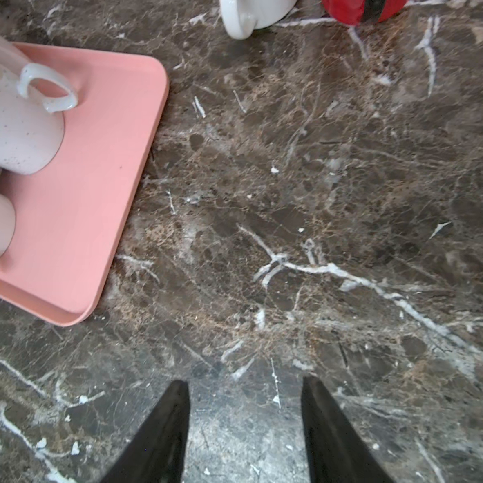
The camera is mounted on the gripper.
If this photo were flipped top-to-bottom, on which side of centre would the handle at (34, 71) be: left or right?
Left
If this image is rotated 90 degrees clockwise, would the handle end up above or below the gripper?
Above
